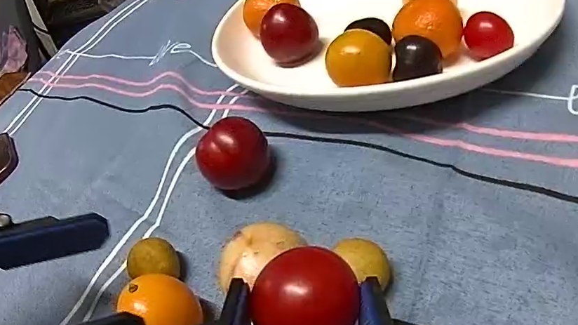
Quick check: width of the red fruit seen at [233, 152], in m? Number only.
0.038
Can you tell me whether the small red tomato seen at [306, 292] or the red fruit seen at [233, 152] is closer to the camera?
small red tomato
